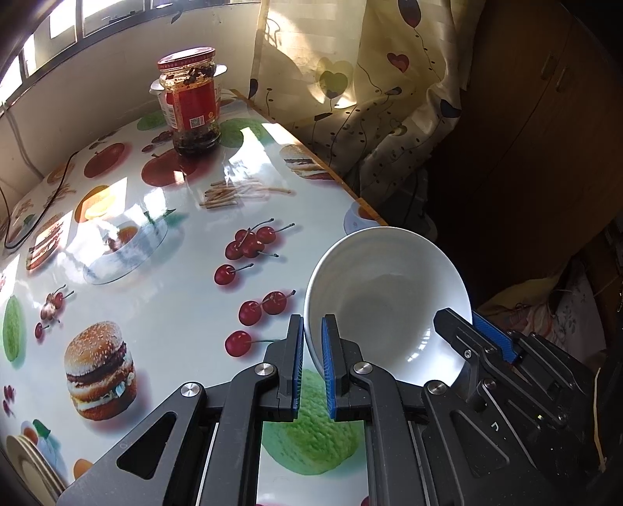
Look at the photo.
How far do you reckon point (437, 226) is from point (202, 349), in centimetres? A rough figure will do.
91 cm
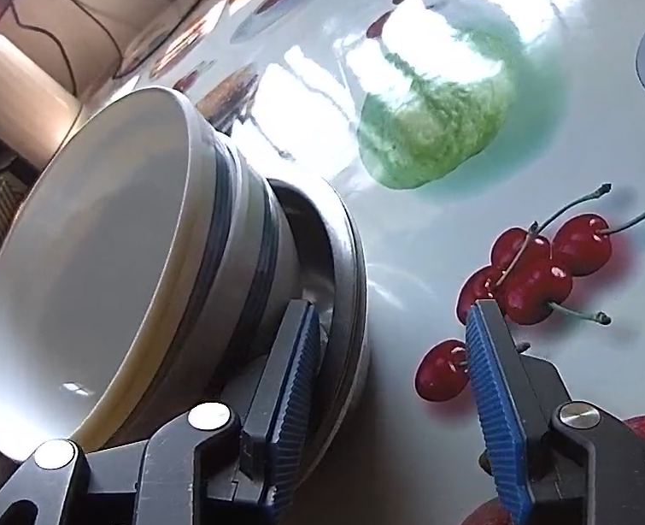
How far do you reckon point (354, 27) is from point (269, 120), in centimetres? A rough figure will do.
7 cm
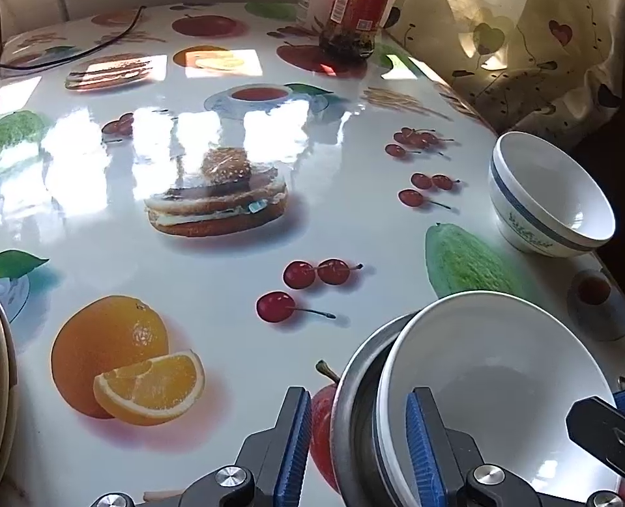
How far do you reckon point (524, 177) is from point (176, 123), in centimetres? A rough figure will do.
28 cm
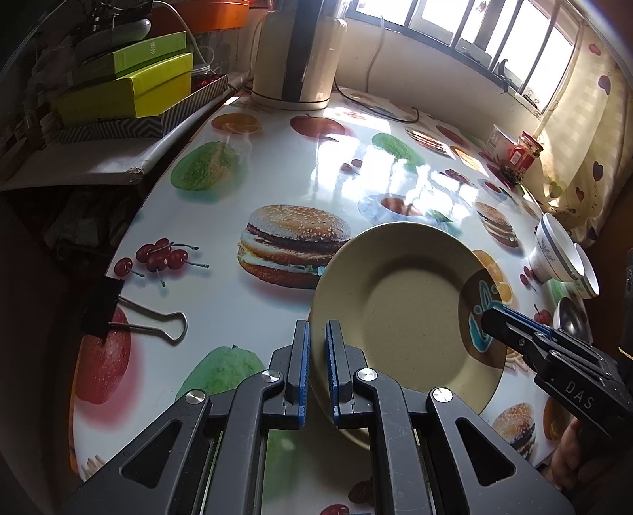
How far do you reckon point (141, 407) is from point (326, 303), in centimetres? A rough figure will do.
14 cm
